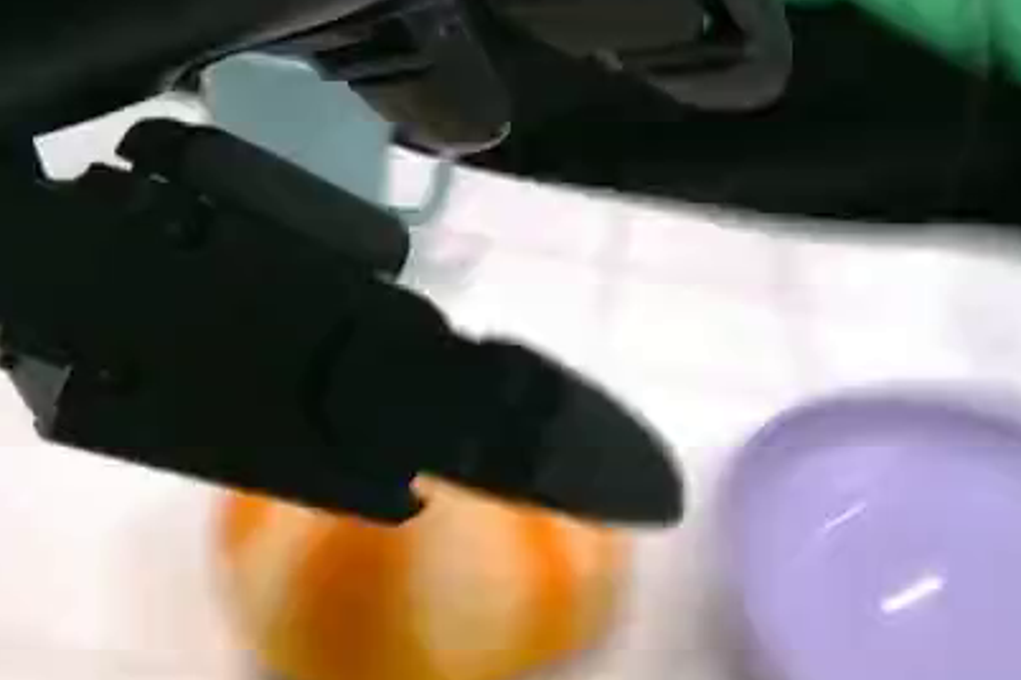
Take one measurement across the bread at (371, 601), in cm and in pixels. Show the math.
Physical size ≈ 10.1 cm
Edge pixels: (230, 609), (620, 588)
Size in pixels = √((620 − 230)² + (609 − 588)²) = 391 px
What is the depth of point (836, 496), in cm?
32.3
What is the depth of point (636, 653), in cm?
26.6
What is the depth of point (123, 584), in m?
0.258
